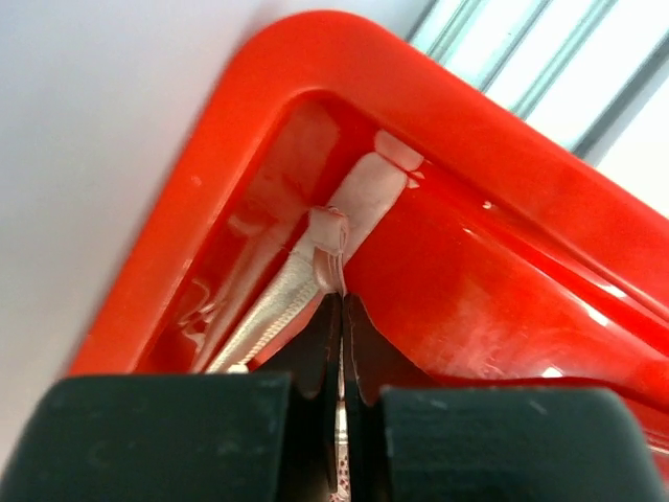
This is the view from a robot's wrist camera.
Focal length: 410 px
Query: does the camera sit more than 8 cm from the spot at <583, 328>
Return JSON.
Result: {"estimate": true}
Query: Say the depth of the spot at <200, 249>. [cm] Return JSON.
Result: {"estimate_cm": 8.2}
Query: As seen in the photo, which lies farther from the camera: the spot at <473, 150> or the spot at <651, 22>? Return JSON.
Result: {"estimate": "spot at <651, 22>"}
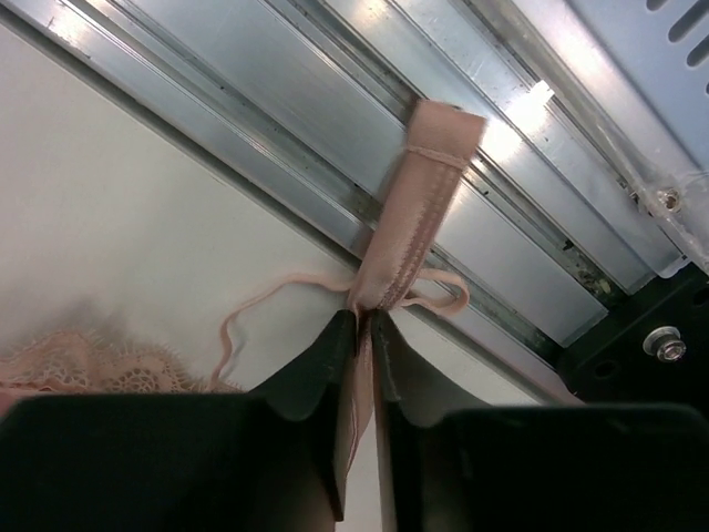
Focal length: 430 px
Query: does the camera sit more than 4.9 cm from the spot at <209, 122>
Return JSON.
Result: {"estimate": true}
Query: Say the depth of the spot at <290, 121>. [cm] Return JSON.
Result: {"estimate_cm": 11.8}
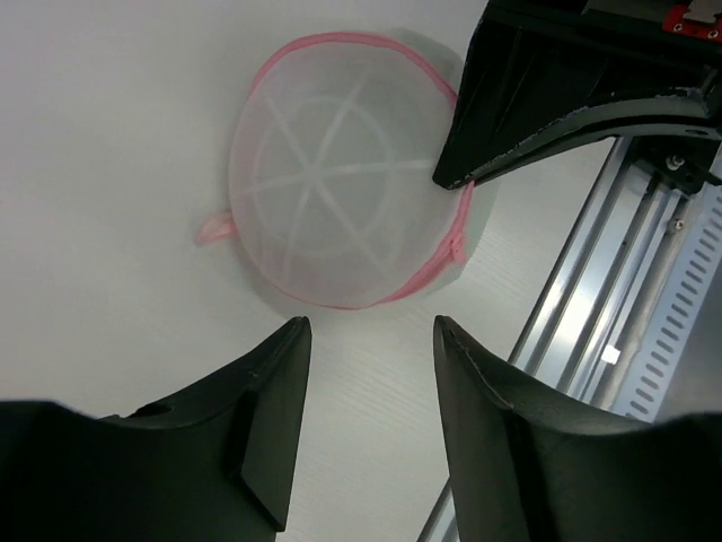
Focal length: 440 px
Query: does the camera sit more than 50 cm from the spot at <301, 277>
Return JSON.
Result: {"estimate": false}
Query: Say the depth of the spot at <556, 134>. [cm] Return JSON.
Result: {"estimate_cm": 19.1}
